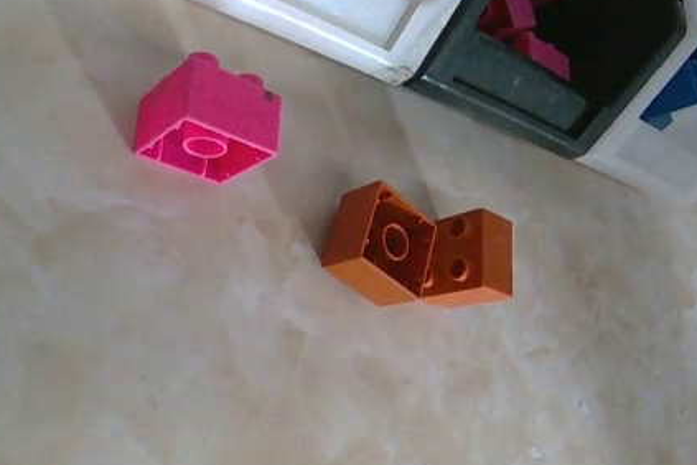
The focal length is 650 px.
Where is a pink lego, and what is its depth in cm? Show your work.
Position in the image: (208, 122)
Edges: (147, 95), (279, 141)
Size in pixels = √((279 - 147)² + (141 - 95)²) = 140 px
Real size ≈ 4.1 cm
Depth = focal length × real size / size in pixels = 650 × 4.1 / 140 = 19.0 cm
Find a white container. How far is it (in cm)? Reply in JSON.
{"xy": [373, 7], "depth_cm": 20.9}
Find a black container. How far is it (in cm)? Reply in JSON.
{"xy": [618, 18], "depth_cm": 28.6}
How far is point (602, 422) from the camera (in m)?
0.332
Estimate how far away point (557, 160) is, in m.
0.348
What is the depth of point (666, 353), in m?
0.390
